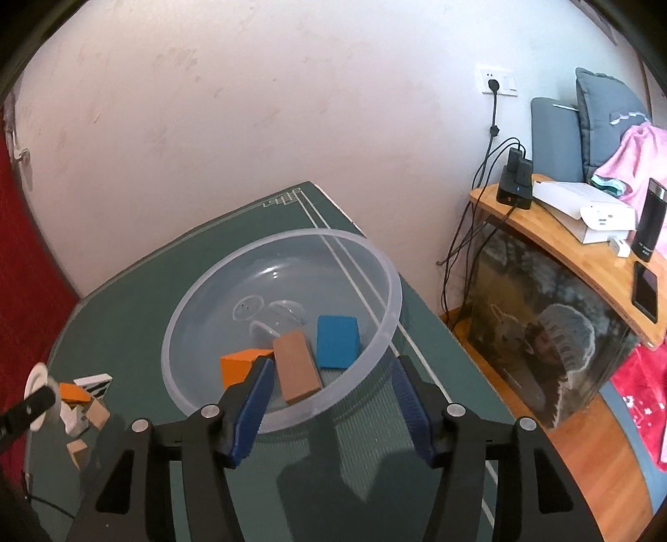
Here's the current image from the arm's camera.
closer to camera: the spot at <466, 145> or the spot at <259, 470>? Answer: the spot at <259, 470>
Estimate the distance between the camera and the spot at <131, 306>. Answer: 0.338 m
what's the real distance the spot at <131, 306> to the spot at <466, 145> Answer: 0.846 m
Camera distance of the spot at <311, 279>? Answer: 0.269 m
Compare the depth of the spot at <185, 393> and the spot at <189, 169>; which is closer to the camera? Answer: the spot at <185, 393>
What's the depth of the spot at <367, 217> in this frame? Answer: 0.618 m
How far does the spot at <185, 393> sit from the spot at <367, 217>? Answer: 0.562 m
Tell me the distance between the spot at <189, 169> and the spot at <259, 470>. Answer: 0.562 m
